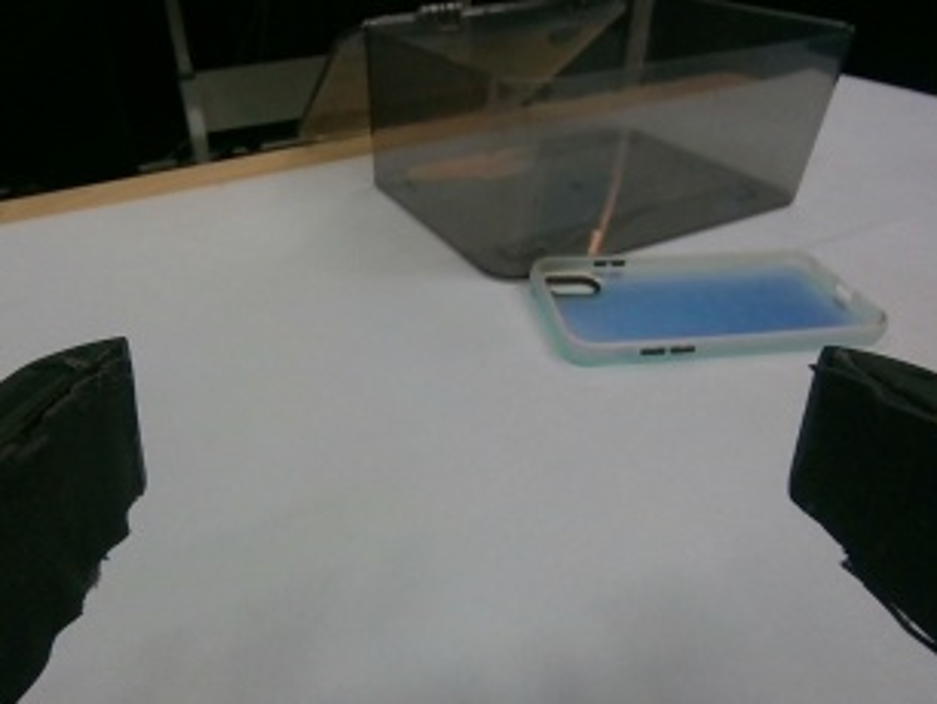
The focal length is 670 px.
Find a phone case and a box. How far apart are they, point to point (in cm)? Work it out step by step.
Phone case: at (650, 307), depth ≈ 31.2 cm
Box: at (595, 120), depth ≈ 30.0 cm
Offset across the image ≈ 8.9 cm
Depth offset = 31.2 − 30.0 = 1.2 cm
Total distance = √(offset across the image² + depth offset²) = √(8.9² + 1.2²) = 9.0 cm
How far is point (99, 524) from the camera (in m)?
0.078
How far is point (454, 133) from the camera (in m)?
0.326
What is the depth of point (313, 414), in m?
0.259
